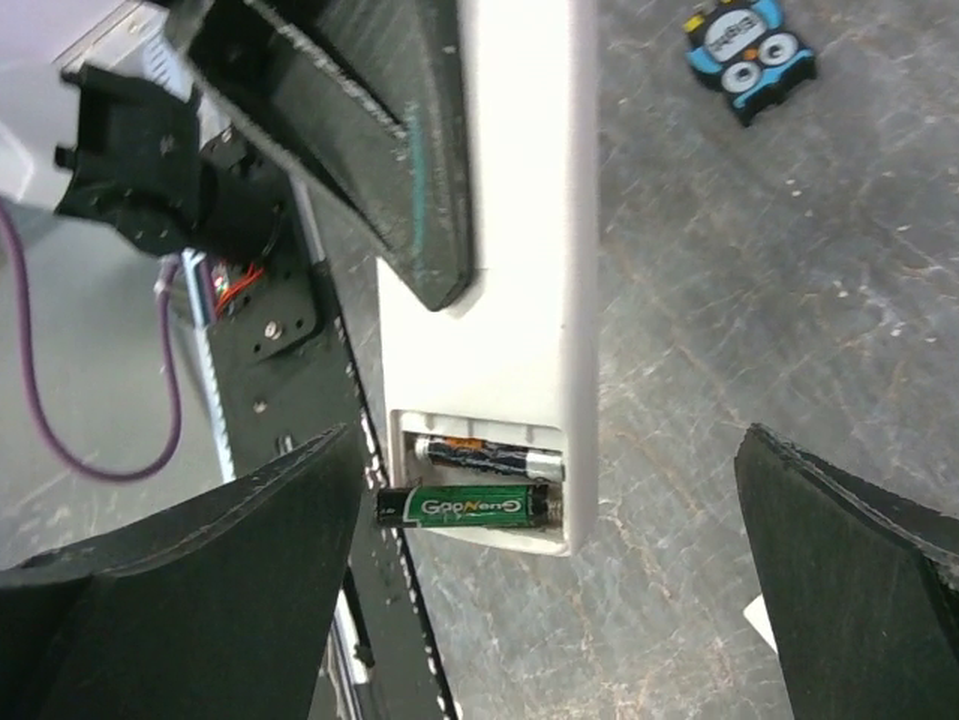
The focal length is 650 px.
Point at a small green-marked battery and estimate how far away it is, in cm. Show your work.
Position in the image: (454, 506)
Edges: (376, 505), (561, 505)
Apparent size = 561 - 376 = 185 px
Real size ≈ 4.5 cm
Distance from the camera = focal length × real size / apparent size = 650 × 4.5 / 185 = 15.8 cm
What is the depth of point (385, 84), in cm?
13.6
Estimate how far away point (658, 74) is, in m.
0.388
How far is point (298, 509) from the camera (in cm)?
11.1
